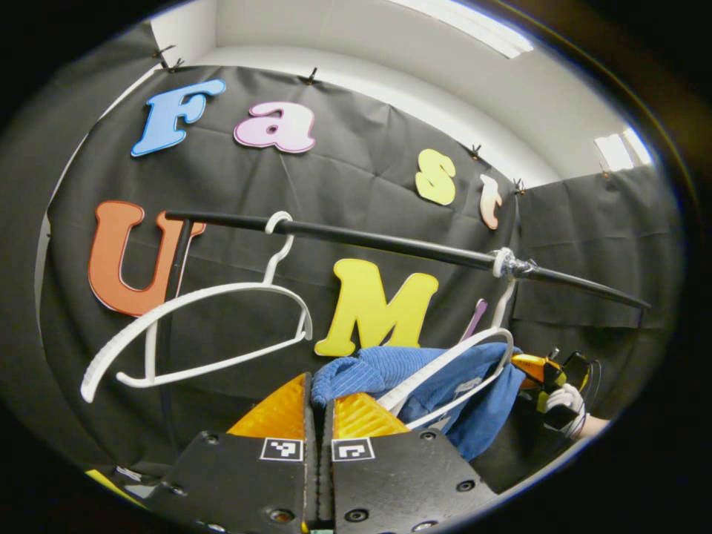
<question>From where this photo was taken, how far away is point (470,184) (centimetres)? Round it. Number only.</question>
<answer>80</answer>
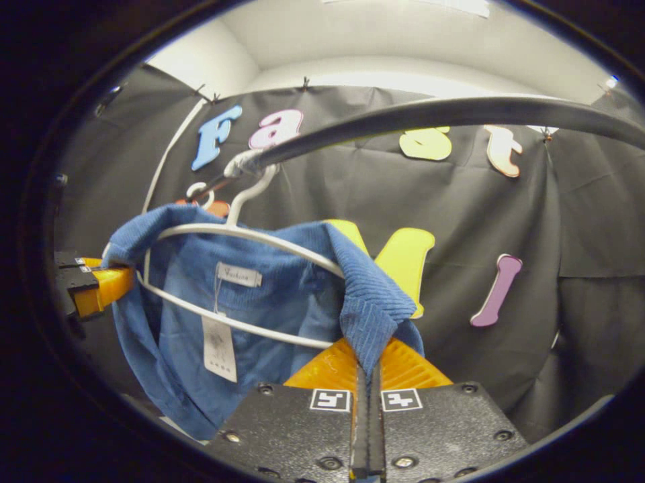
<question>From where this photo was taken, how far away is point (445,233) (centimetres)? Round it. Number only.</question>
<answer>57</answer>
